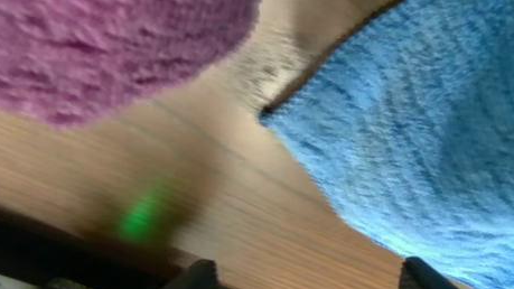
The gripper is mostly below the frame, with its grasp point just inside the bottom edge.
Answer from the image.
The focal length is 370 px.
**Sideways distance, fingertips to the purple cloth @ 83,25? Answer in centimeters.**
Around 2.5 cm to the left.

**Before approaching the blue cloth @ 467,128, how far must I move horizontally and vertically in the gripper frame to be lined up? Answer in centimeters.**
It's 5.0 cm to the right and 3.0 cm up in the gripper's frame.

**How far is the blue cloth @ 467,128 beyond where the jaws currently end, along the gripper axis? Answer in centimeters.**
The blue cloth @ 467,128: 2.8 cm.

